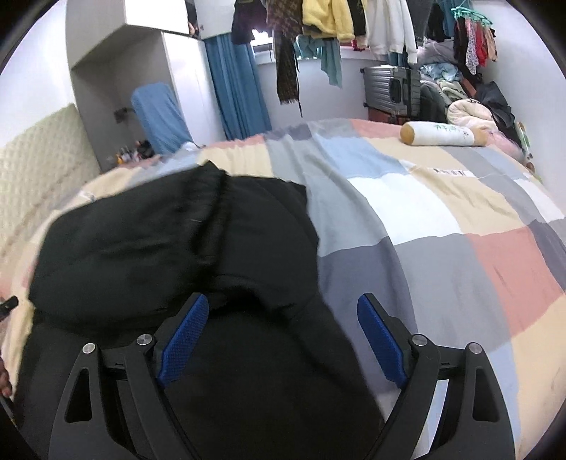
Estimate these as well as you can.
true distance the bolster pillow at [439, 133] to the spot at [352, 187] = 43.7 cm
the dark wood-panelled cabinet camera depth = No dark wood-panelled cabinet visible
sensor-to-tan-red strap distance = No tan-red strap visible
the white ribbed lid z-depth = Not in this picture
